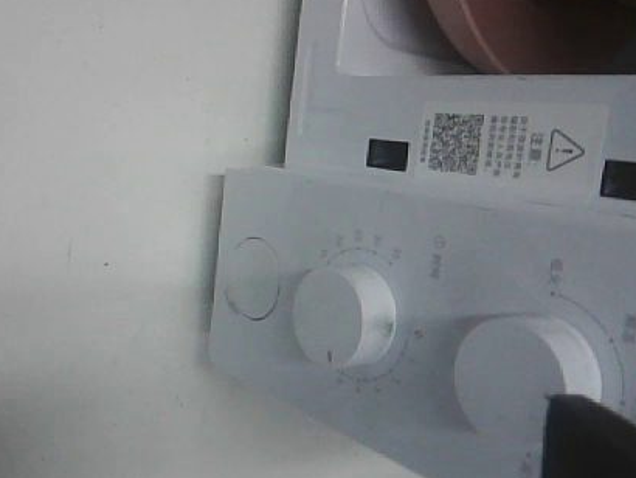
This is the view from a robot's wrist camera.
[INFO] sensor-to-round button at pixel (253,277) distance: 317 mm
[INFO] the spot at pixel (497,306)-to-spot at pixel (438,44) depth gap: 147 mm
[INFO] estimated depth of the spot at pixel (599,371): 216 mm
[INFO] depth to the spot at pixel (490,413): 221 mm
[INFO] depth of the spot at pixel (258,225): 317 mm
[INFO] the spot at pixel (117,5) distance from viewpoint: 308 mm
